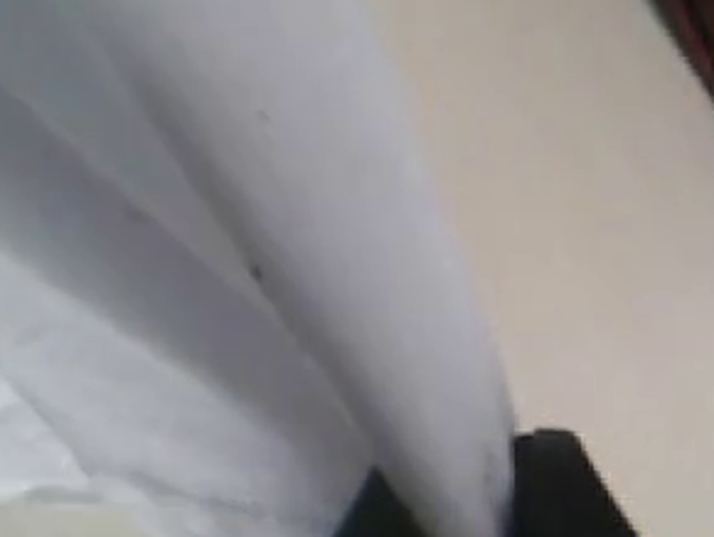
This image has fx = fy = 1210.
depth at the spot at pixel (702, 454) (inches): 15.1
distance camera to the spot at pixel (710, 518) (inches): 15.0
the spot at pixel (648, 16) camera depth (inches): 15.9
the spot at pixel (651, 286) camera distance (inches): 15.3
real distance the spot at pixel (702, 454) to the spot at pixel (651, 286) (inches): 2.2
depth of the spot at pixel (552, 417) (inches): 14.6
